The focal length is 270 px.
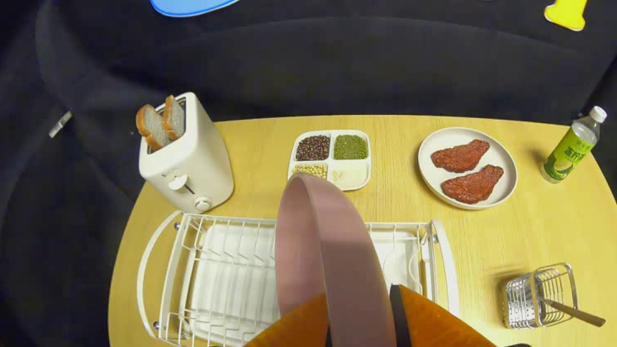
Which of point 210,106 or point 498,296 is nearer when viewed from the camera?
point 498,296

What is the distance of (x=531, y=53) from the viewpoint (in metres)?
0.422

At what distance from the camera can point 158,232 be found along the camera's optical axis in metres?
0.331

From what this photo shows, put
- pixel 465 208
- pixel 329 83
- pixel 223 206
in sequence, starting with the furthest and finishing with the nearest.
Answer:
pixel 329 83, pixel 223 206, pixel 465 208

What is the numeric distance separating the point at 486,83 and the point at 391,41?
27.6 centimetres

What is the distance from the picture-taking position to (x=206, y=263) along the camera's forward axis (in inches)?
16.03

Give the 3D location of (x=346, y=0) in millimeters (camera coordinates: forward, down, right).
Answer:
(410, -376, 47)

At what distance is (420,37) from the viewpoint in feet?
1.510

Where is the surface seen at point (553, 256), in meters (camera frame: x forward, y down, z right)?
(0.301, 0.167, 0.411)

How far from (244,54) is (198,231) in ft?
1.361

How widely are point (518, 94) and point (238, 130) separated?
73.7cm

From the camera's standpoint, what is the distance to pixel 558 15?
30.3 centimetres

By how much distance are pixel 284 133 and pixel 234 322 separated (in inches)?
17.31

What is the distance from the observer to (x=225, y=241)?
1.380 feet

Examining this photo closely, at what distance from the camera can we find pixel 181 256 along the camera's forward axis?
1.391 ft

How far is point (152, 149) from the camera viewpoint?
0.393 m

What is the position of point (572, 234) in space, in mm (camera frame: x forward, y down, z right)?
(311, 131, 483)

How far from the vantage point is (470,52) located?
1.526 feet

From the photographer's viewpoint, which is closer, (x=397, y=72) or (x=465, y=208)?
(x=465, y=208)

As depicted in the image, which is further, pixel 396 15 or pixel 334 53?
pixel 334 53

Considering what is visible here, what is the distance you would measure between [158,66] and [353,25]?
470 mm

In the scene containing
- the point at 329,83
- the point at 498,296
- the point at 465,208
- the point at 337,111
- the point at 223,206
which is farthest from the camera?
the point at 337,111

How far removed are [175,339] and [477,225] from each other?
566 millimetres
